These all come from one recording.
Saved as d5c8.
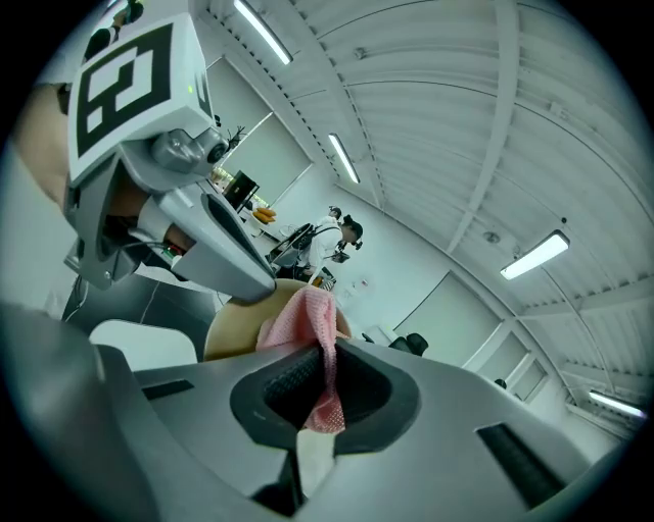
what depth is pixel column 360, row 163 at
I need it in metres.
Roughly 2.94 m

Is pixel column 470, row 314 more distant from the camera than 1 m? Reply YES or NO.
YES

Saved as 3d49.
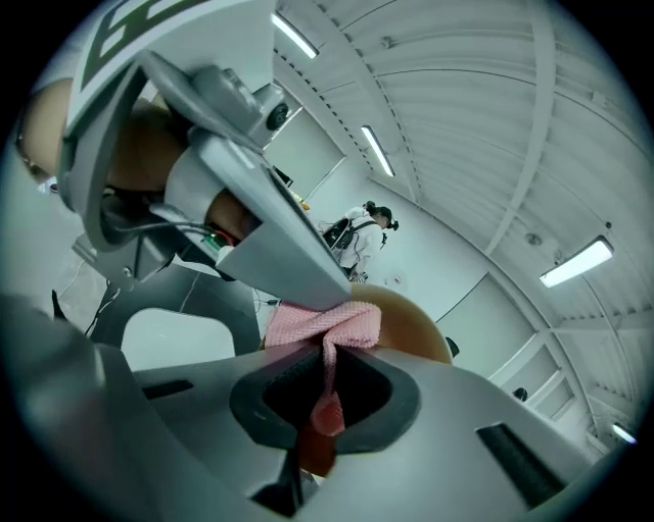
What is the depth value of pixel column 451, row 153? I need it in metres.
Roughly 1.46 m

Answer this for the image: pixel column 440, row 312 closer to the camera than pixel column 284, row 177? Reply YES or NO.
YES

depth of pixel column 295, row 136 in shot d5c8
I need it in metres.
Roughly 3.11 m

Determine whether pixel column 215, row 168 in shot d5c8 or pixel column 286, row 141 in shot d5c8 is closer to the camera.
Pixel column 215, row 168 in shot d5c8

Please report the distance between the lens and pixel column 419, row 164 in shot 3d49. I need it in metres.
Roughly 2.25 m

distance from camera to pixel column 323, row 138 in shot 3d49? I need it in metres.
Roughly 3.28 m

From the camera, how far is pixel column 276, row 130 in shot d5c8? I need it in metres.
Roughly 2.91 m

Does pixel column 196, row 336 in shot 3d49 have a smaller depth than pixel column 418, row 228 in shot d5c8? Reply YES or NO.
YES

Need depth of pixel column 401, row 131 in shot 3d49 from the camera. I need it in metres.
Roughly 1.89 m

